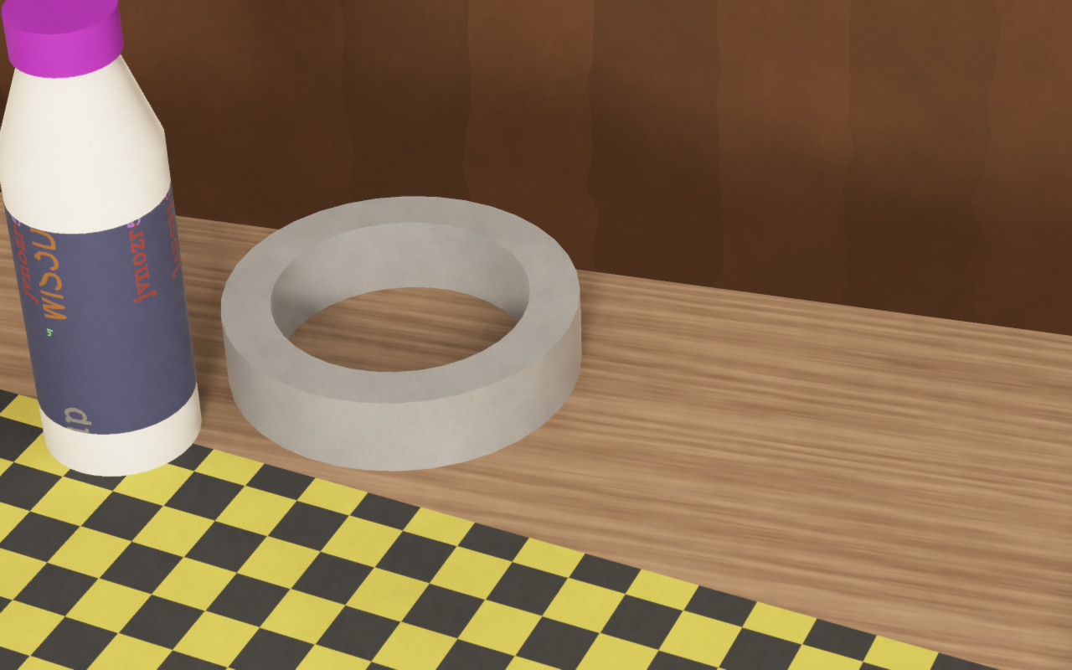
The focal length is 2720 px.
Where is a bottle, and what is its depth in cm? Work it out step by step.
Location: (95, 244)
Edge pixels: (11, 245), (176, 222)
Apparent size = sqrt((176 - 11)^2 + (245 - 222)^2) = 167 px
Physical size ≈ 4.5 cm
Depth = focal length * physical size / apparent size = 2720 * 4.5 / 167 = 73.3 cm
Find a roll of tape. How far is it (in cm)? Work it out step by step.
Location: (405, 403)
Edge pixels: (224, 348), (581, 318)
Apparent size = sqrt((581 - 224)^2 + (348 - 318)^2) = 358 px
Physical size ≈ 10.3 cm
Depth = focal length * physical size / apparent size = 2720 * 10.3 / 358 = 78.3 cm
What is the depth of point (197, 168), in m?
1.165
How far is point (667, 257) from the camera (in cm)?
112.4
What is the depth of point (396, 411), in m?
0.753
